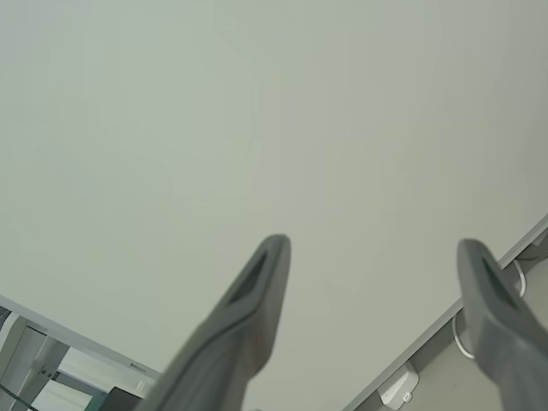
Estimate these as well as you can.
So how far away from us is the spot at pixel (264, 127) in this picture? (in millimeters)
677 mm
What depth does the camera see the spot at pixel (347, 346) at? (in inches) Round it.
33 in
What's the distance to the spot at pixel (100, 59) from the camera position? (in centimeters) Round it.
67 cm
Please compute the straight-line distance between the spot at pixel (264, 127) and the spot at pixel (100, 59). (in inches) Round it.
10 in
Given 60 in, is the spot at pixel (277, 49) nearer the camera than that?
yes
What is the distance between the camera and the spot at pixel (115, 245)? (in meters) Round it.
0.81 m
